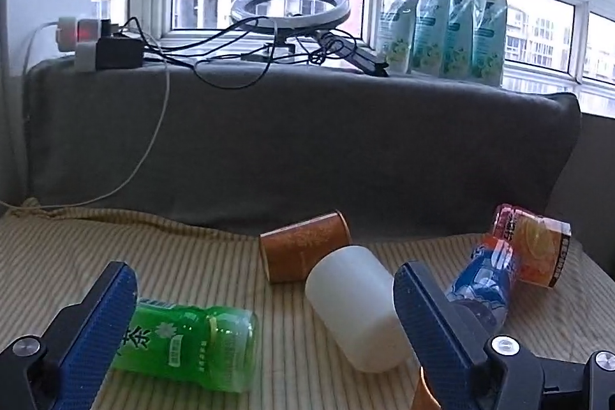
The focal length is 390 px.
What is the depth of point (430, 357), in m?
0.083
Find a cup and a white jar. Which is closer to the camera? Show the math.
Cup: at (296, 248), depth ≈ 37.2 cm
White jar: at (349, 288), depth ≈ 29.4 cm
Compare the depths: 29.4 < 37.2
Closer: white jar
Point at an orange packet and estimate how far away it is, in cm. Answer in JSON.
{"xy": [540, 242], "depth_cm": 34.0}
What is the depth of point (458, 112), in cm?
48.3
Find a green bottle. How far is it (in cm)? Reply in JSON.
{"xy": [168, 340], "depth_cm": 24.7}
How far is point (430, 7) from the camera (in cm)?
60.9
